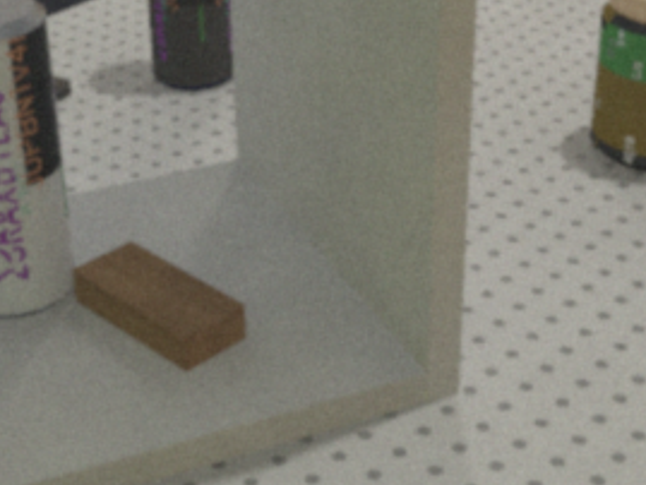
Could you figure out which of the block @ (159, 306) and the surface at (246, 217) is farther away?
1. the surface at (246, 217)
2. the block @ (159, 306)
1
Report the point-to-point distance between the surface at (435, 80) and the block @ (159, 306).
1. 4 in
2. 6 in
2
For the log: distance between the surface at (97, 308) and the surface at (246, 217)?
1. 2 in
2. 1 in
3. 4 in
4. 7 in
3
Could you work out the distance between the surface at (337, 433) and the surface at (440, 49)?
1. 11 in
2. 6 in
2
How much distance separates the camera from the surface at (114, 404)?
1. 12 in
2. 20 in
2
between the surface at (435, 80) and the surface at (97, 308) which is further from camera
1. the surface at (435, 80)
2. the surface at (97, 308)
2
